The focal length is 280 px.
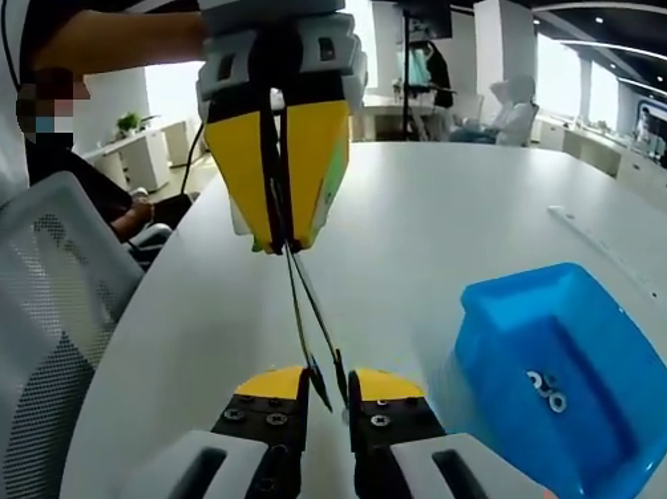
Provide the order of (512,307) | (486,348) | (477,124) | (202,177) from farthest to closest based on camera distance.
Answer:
(202,177) → (477,124) → (512,307) → (486,348)

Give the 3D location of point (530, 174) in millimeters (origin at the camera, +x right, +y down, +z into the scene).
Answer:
(443, -165, 499)

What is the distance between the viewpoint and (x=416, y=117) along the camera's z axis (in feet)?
6.57

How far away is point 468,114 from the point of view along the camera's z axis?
2.97 m

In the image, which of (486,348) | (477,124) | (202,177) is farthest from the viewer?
(202,177)

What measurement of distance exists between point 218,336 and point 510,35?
429.9 centimetres

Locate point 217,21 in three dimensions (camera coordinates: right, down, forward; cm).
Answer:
(-6.2, -12.1, 10.3)

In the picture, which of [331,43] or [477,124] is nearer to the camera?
[331,43]

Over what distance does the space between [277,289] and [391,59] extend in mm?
4280

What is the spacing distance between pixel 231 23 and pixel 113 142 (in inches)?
139.27

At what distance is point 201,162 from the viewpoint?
3.41 m

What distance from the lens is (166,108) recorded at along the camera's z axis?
10.672ft

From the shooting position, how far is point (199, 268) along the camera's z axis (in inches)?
10.74

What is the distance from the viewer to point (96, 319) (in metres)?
0.20

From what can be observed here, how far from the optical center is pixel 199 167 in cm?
319.2

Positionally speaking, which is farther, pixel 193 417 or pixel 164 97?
pixel 164 97

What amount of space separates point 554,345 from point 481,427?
9.6 centimetres

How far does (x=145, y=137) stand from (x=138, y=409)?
318.8 cm

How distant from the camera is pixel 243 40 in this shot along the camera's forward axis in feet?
0.35

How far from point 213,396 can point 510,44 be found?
168.86 inches

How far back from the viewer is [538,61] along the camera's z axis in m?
2.71

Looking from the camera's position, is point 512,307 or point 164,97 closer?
point 512,307

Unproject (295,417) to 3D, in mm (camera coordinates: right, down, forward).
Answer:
(-11, 49, 71)
